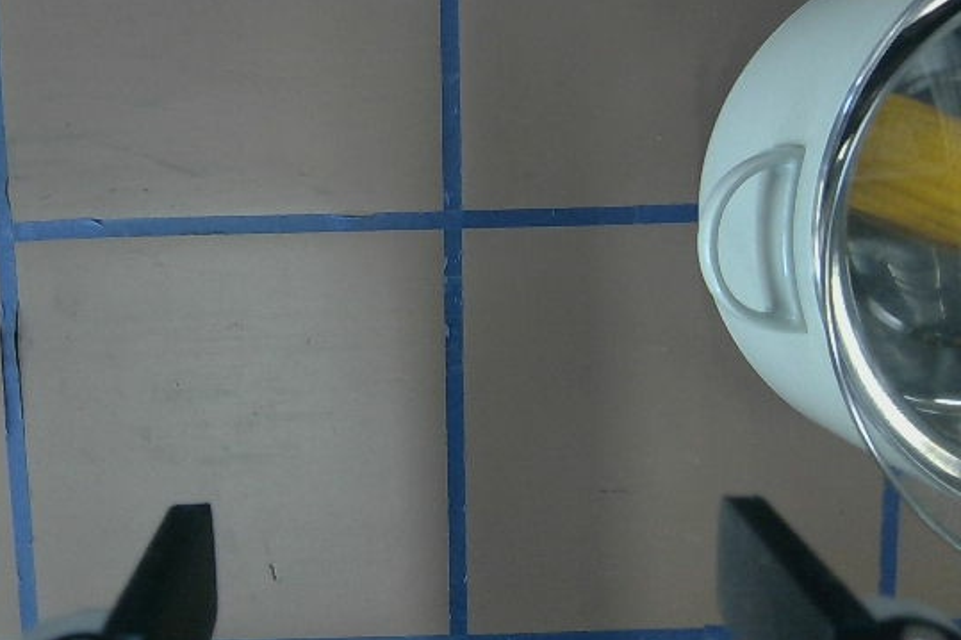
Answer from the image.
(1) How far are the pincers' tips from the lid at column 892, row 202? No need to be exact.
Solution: 11 inches
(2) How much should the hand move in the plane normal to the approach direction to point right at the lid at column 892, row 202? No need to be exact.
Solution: right 8 inches, then up 2 inches
